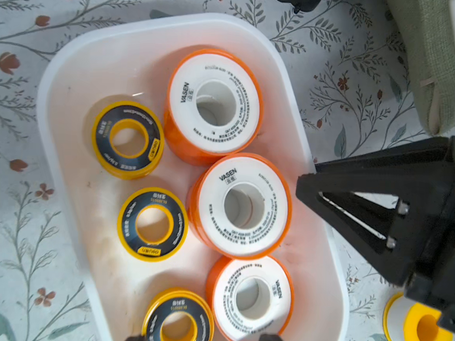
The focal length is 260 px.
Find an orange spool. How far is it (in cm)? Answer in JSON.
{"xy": [213, 102], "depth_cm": 20.3}
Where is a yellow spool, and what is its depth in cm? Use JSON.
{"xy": [414, 334], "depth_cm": 25.7}
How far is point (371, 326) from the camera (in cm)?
27.1
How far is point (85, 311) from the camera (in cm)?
20.6
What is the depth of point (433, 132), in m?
0.23
